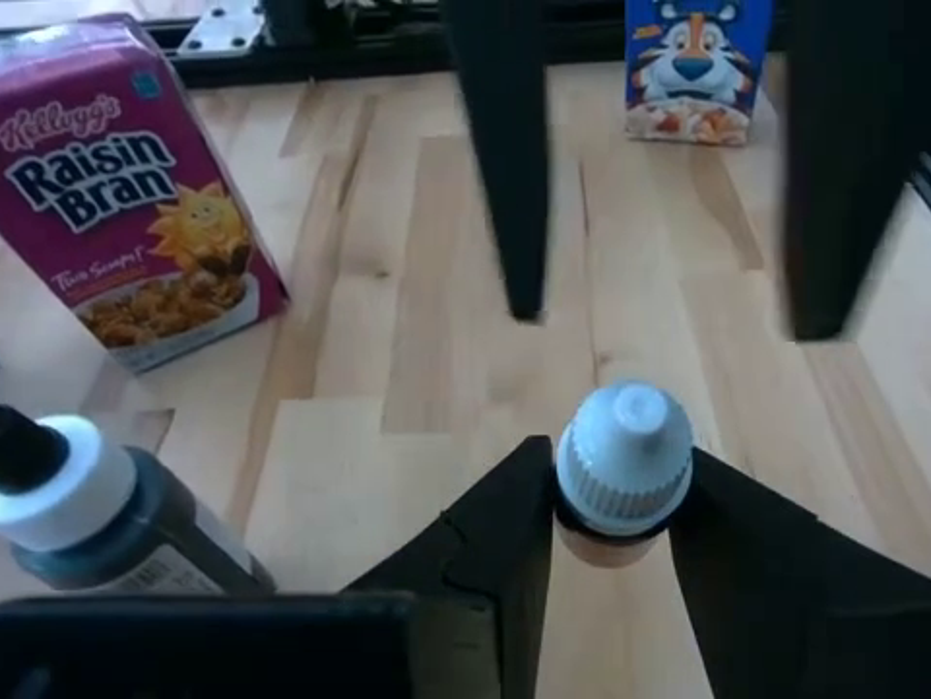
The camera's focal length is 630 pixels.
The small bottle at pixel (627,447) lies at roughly 0.078 meters from the camera.
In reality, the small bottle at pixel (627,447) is 0.019 meters wide.
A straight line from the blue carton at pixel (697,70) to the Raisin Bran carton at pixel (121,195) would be 0.275 meters long.
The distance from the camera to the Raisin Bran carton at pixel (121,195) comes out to 0.224 meters.
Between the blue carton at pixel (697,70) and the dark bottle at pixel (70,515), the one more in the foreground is the dark bottle.
